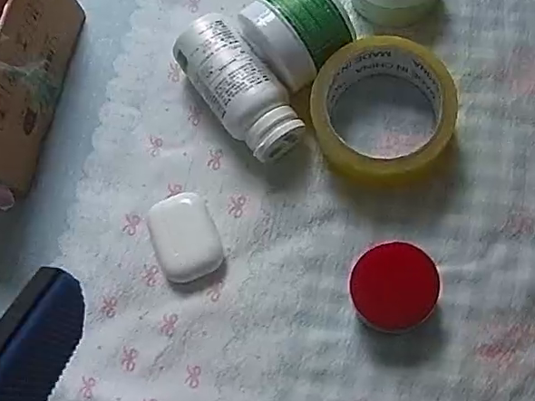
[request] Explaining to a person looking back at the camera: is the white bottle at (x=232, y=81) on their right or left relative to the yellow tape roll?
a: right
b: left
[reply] a: right
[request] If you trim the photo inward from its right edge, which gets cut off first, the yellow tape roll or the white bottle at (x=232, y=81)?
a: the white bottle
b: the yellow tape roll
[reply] b: the yellow tape roll
